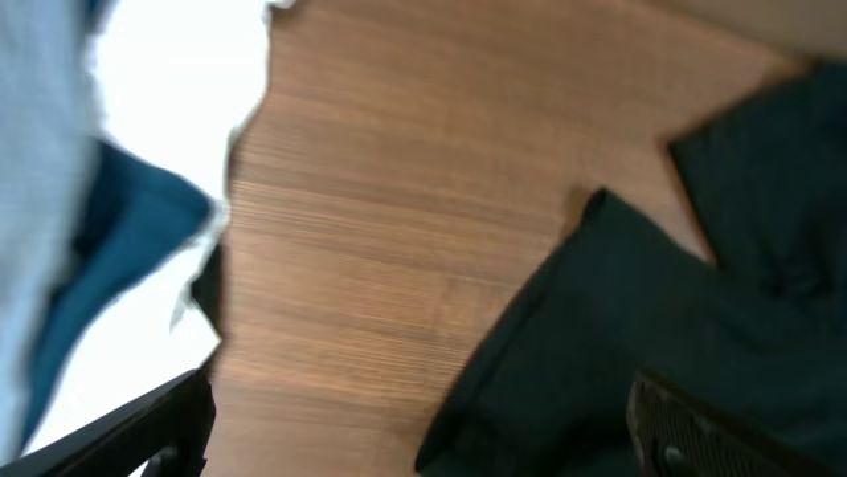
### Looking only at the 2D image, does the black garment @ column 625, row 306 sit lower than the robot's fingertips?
no

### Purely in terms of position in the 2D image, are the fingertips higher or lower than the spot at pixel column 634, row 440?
higher

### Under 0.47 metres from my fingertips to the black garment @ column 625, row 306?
yes

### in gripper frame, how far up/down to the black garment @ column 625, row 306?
down: 0.136 metres

